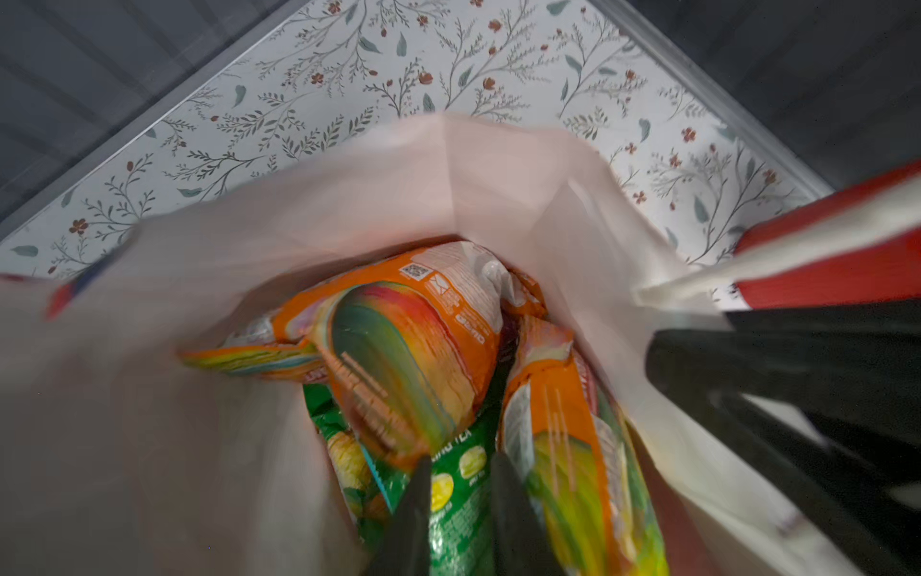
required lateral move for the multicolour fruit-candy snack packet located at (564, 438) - Right.
